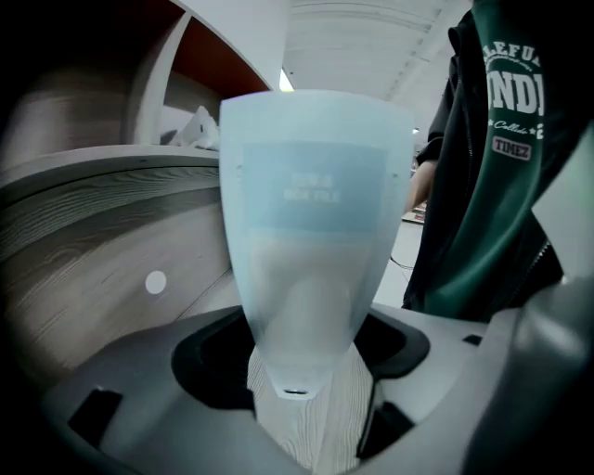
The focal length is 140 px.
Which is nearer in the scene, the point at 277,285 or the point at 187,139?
the point at 277,285

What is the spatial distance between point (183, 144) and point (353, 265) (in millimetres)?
316

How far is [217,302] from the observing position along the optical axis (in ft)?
1.085

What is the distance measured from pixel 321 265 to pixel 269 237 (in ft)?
0.088

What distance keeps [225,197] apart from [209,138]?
21.8 cm

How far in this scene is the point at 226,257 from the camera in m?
0.445

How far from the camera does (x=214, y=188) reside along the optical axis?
346 mm

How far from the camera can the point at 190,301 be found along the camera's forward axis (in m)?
0.299

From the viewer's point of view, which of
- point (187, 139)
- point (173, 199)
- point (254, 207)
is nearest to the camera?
point (254, 207)

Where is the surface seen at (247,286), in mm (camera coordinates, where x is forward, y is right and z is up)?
(68, -27, -26)

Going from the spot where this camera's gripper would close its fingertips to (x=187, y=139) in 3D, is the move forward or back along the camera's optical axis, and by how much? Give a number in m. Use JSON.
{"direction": "forward", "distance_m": 0.067}

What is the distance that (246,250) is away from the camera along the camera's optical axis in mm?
62

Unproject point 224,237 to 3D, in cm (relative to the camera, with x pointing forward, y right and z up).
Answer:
(42.1, -24.1, -0.3)

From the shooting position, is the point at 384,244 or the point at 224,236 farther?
the point at 224,236

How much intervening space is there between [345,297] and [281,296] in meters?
0.034

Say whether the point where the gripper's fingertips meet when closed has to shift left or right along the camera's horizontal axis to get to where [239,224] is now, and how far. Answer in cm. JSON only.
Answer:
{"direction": "left", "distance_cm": 3.3}

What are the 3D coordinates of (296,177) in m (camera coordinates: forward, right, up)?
(0.051, -0.001, 0.023)

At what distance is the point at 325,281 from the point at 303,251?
1.9 cm

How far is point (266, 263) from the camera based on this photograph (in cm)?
6.3

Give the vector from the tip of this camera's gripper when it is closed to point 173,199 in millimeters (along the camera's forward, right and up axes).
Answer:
(122, -273, 132)

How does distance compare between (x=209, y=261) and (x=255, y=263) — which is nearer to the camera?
(x=255, y=263)

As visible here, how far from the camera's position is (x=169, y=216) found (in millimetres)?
231

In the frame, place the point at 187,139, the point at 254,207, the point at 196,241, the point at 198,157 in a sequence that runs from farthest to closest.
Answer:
the point at 196,241 → the point at 187,139 → the point at 198,157 → the point at 254,207

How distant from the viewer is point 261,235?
59 mm

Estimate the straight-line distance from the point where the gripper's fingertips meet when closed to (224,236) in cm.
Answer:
40.1

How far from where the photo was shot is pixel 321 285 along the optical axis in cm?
6.7
